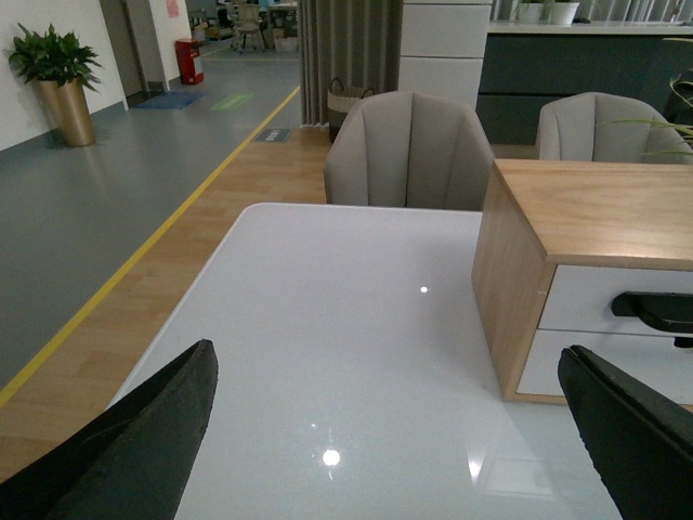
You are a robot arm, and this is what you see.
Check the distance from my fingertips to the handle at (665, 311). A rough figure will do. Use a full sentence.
Right now, the handle at (665, 311) is 41 cm from the gripper tips.

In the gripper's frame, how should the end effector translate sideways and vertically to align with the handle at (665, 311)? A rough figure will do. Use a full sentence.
The sideways and vertical offset from the gripper's axis to the handle at (665, 311) is 28 cm to the right and 16 cm down.

